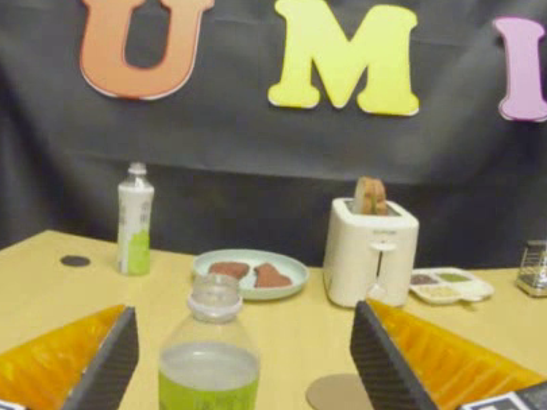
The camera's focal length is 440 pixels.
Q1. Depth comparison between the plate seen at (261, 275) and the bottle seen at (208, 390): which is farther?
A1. The plate

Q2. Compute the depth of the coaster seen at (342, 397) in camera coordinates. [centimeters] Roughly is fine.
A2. Roughly 39 cm

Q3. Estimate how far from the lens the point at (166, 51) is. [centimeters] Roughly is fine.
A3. Roughly 89 cm

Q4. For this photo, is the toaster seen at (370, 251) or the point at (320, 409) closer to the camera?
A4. The point at (320, 409)

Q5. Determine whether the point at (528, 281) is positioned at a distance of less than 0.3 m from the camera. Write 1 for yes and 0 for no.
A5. 0

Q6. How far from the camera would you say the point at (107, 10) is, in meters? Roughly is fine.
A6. Roughly 0.87 m

